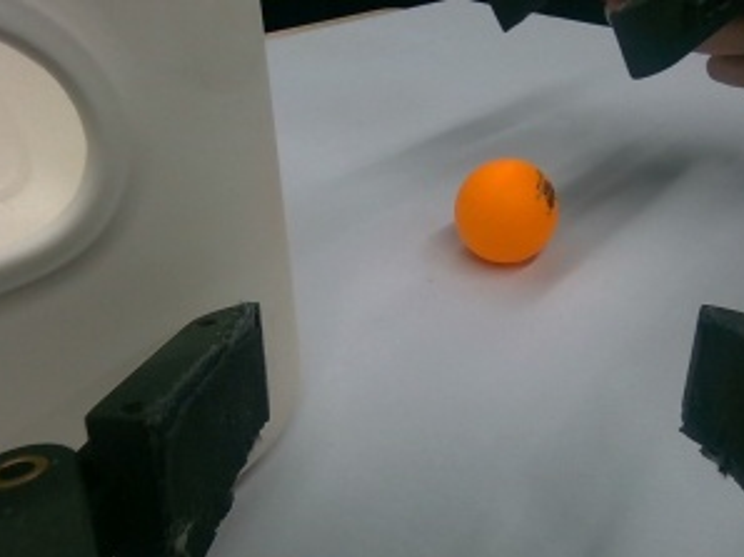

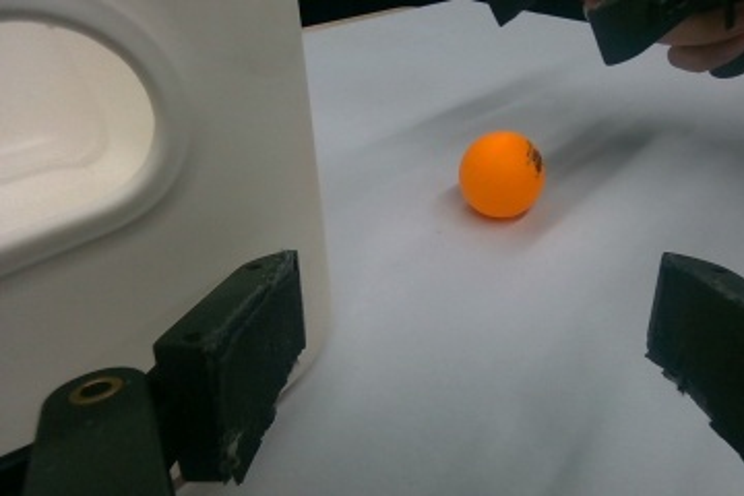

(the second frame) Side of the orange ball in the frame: right.
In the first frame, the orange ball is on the right.
